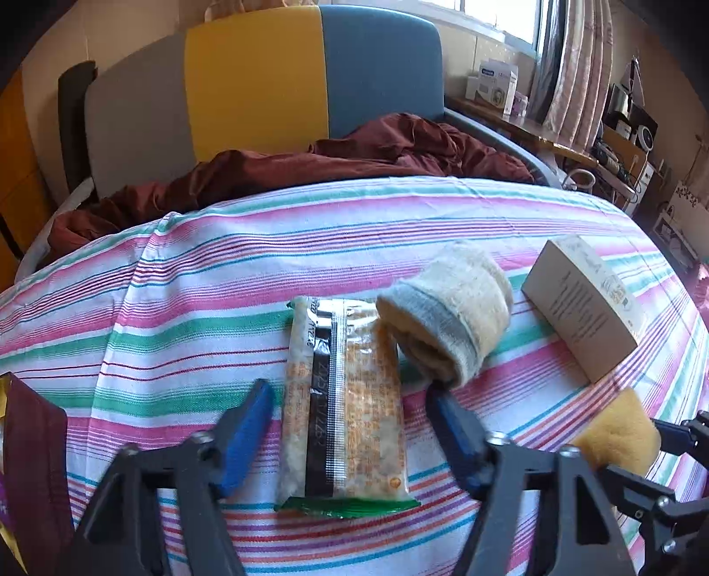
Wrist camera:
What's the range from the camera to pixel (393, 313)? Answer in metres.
approximately 0.121 metres

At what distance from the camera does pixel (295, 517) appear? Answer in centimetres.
approximately 8.7 centimetres

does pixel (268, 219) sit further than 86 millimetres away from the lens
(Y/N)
Y

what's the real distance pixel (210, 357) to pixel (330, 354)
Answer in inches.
approximately 2.7 inches

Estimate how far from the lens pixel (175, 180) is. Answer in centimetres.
approximately 26.2 centimetres

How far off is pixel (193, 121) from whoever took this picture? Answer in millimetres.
approximately 503 millimetres

